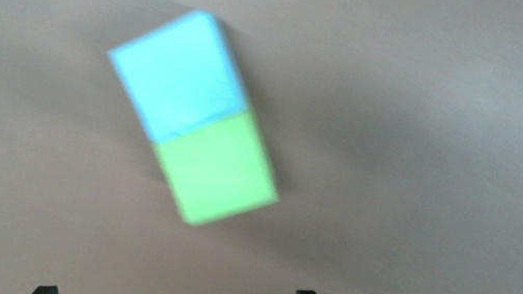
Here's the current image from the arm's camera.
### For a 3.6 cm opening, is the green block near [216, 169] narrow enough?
No.

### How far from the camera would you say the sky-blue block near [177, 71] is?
9.1 in.

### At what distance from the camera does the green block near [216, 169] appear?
9.8 in.

